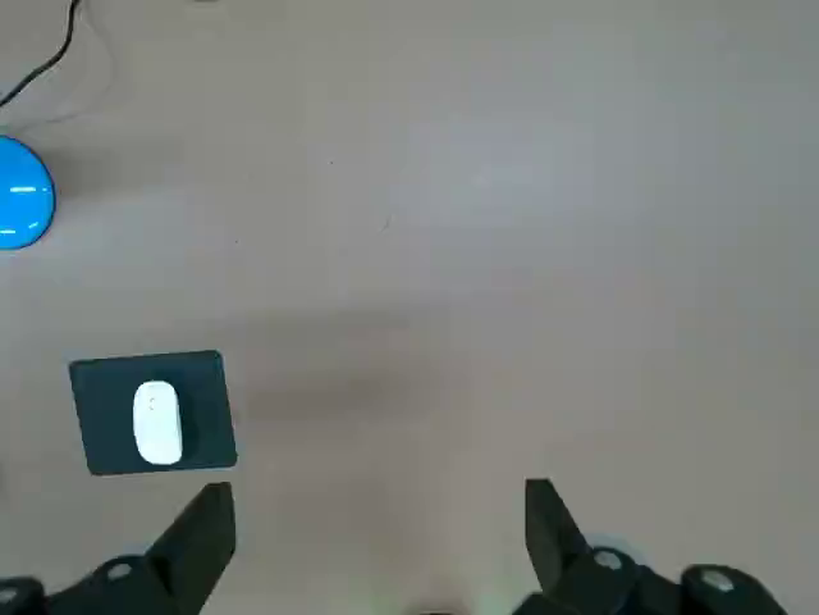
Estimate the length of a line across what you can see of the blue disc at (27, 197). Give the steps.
Real size ≈ 11.8 cm
Edges: (27, 147), (27, 245)
Size in pixels = 245 − 147 = 98 px
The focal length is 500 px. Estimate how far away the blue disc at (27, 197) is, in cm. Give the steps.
Distance from the camera = focal length × real size / size in pixels = 500 × 11.8 / 98 = 60.2 cm
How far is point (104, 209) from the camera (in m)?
0.619
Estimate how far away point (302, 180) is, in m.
0.606
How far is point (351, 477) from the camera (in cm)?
67.2
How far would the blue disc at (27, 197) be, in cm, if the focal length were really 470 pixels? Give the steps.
Distance from the camera = focal length × real size / size in pixels = 470 × 11.8 / 98 = 56.6 cm
